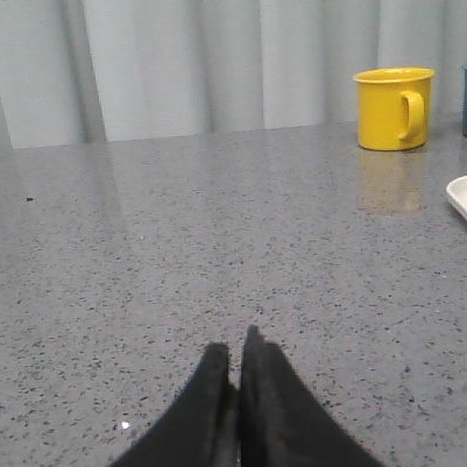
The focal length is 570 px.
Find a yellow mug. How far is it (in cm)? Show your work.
Location: (393, 93)
Edge pixels: (358, 108), (429, 108)
Apparent size = 429 - 358 = 71 px
True size ≈ 6.8 cm
Depth = focal length * true size / apparent size = 570 * 6.8 / 71 = 54.6 cm
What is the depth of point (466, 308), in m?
0.285
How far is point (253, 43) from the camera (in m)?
0.674
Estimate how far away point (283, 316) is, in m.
0.294
